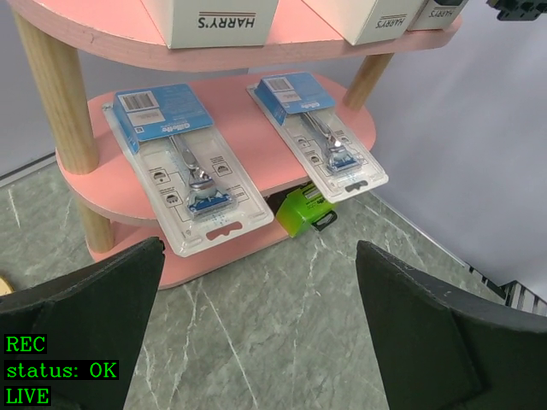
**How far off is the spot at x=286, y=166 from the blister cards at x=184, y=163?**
about 4.6 inches

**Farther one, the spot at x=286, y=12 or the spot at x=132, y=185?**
the spot at x=132, y=185

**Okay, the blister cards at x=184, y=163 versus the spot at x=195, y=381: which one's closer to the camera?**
the blister cards at x=184, y=163

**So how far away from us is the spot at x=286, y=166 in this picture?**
about 14.9 inches

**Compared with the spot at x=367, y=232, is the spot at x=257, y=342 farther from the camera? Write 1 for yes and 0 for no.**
0

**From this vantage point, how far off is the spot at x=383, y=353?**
about 4.4 inches

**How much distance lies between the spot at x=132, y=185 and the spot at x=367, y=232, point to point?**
about 17.4 inches

